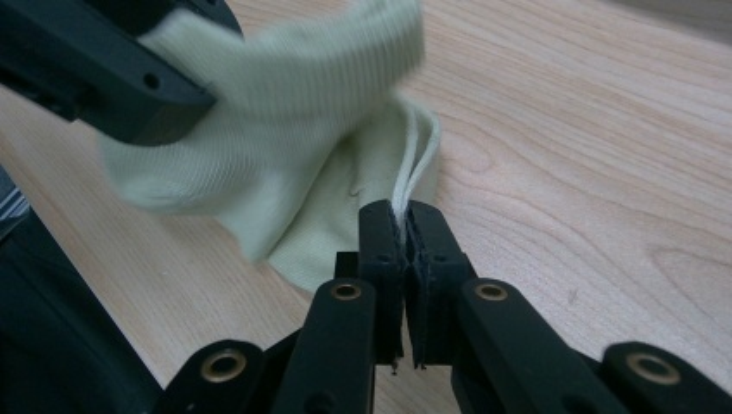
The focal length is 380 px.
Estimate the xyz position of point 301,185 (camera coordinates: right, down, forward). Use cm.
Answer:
(-1.9, -0.6, 11.1)

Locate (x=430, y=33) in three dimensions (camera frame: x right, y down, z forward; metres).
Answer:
(0.027, -0.073, 0.157)

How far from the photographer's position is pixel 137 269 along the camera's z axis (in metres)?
0.150

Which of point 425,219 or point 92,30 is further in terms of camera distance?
point 425,219

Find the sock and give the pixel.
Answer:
(294, 147)

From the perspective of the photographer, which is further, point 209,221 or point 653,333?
point 209,221

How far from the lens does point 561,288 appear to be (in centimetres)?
11.2

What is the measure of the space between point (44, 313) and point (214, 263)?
0.546 feet

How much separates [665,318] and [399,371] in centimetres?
7.6

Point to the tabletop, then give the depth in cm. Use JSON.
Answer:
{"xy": [587, 156], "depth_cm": 12.4}

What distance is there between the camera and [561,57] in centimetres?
13.9

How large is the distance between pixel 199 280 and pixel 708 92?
18.8cm

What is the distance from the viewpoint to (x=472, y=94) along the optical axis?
5.59 inches

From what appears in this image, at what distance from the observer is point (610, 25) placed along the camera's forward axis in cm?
13.9

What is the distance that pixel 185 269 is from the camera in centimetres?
14.5

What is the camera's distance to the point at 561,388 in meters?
0.043

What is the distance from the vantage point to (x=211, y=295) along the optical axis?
13.8cm

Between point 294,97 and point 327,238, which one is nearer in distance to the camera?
point 294,97

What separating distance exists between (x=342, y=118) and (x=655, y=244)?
0.099 metres
